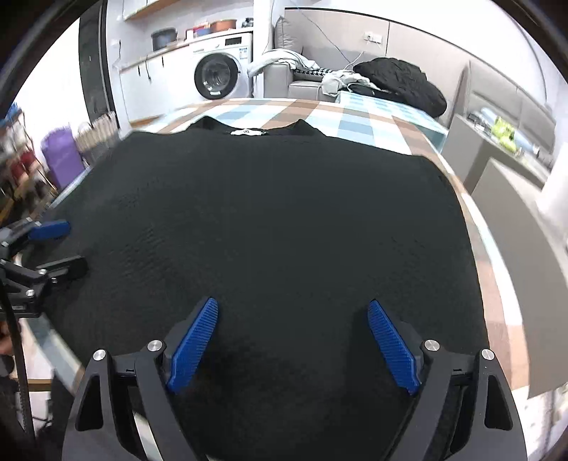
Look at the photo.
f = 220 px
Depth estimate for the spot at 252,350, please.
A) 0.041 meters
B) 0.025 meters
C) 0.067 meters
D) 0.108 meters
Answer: D
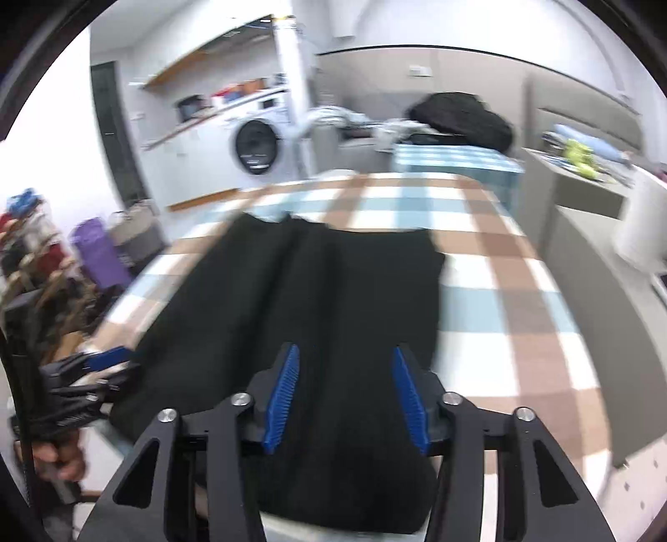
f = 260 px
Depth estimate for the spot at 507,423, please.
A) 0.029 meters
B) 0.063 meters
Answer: B
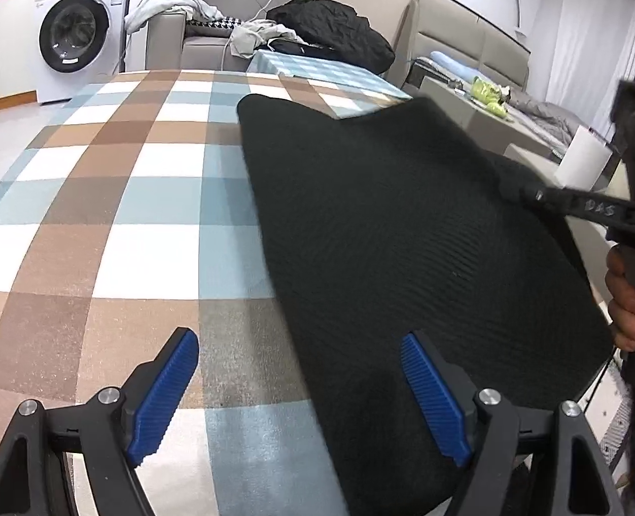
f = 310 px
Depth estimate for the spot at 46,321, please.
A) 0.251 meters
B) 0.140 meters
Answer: B
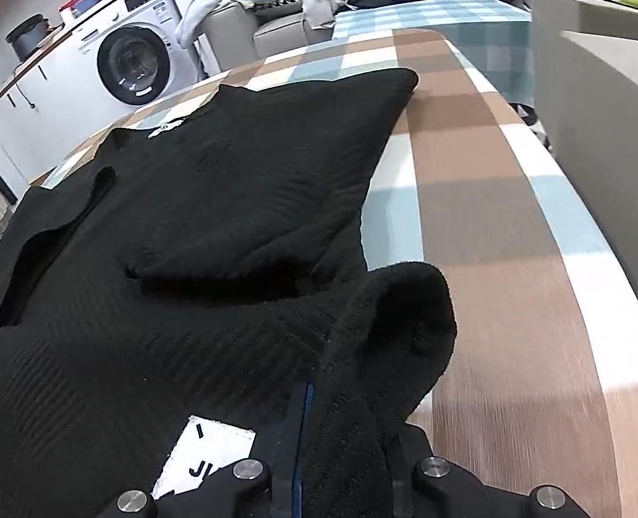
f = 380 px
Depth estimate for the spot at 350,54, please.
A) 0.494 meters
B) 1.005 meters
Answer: A
